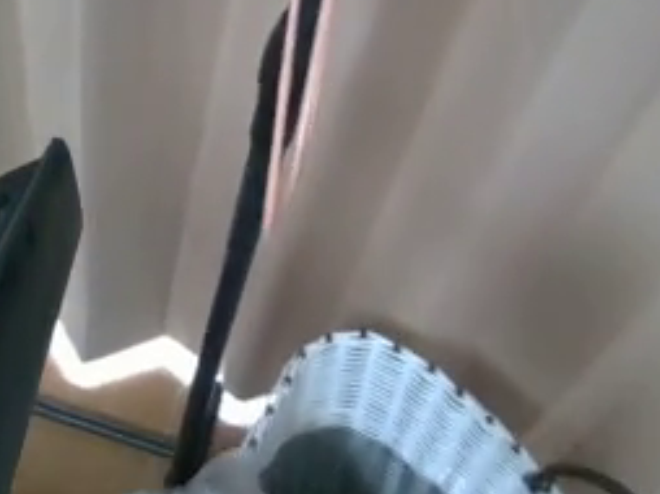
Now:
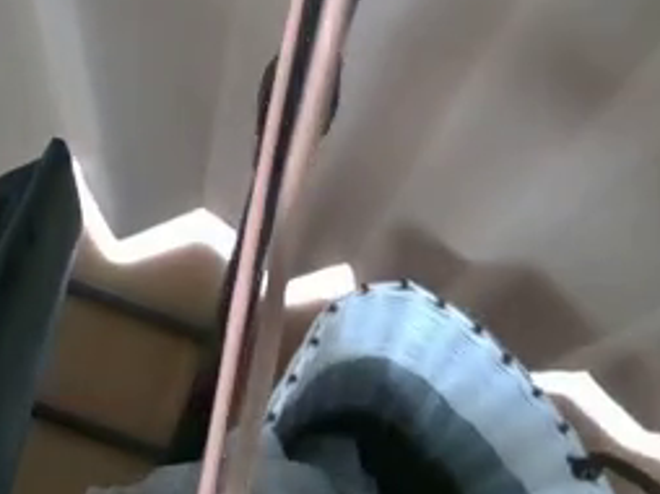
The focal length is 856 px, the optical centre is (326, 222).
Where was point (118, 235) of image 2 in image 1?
[83, 358]
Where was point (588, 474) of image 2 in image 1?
[543, 487]
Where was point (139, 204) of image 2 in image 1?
[106, 327]
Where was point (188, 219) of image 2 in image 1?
[151, 345]
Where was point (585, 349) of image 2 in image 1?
[530, 441]
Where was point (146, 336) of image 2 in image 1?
[109, 454]
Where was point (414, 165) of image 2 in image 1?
[361, 245]
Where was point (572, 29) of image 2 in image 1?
[482, 82]
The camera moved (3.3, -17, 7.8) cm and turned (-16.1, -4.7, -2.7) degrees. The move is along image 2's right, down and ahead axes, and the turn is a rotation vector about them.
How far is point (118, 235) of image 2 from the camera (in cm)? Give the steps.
Same point in image 1: (83, 358)
Lens distortion: small
With the camera's turn undone = (83, 358) rotated by (16.1, 4.7, 2.7) degrees = (158, 106)
Shift in y = 106 - 235 = -129 px
Pixels from centre = 106 - 222 = -116 px
Depth = (focal length * move down - pixels from centre * move ahead) / shift = (856 * (-17) - (-116) * 7.8) / (-129) = (-14552 - (-904.8)) / (-129) = -13647.2 / (-129) = 105.8 cm
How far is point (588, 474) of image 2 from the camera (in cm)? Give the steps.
Same point in image 1: (543, 487)
Lens distortion: small
With the camera's turn undone = (543, 487) rotated by (16.1, 4.7, 2.7) degrees = (601, 253)
Shift in y = 253 - 474 = -221 px
Pixels from centre = 253 - 222 = 31 px
Depth = (focal length * move down - pixels from centre * move ahead) / shift = (856 * (-17) - 31 * 7.8) / (-221) = (-14552 - 241.8) / (-221) = -14793.8 / (-221) = 66.9 cm
